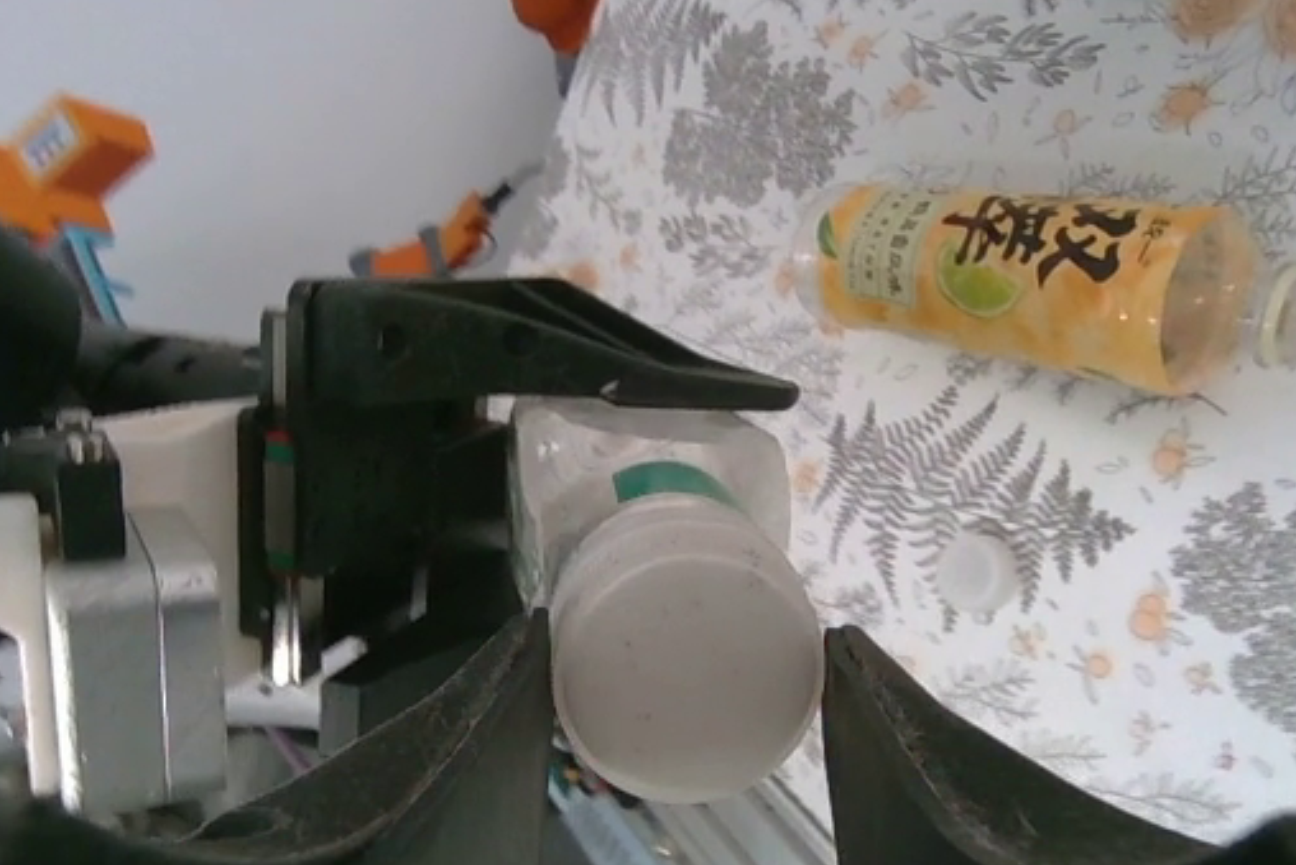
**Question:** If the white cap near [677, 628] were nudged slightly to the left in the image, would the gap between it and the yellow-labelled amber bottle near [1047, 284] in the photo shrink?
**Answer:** no

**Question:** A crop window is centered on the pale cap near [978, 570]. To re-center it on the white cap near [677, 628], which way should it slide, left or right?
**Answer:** left

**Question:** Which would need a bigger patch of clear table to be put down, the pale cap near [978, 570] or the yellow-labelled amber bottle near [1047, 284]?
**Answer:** the yellow-labelled amber bottle

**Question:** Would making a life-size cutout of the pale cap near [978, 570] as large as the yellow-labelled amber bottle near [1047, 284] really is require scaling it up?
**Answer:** yes

